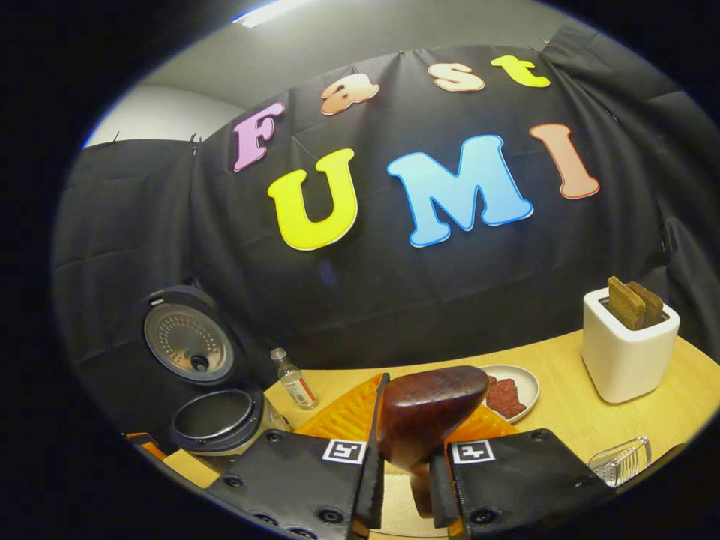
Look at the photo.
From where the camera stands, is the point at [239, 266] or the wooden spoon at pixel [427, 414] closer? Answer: the wooden spoon at pixel [427, 414]
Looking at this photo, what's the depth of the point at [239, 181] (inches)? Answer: 30.9 inches
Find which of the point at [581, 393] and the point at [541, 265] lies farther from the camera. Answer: the point at [541, 265]
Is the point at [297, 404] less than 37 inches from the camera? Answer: yes
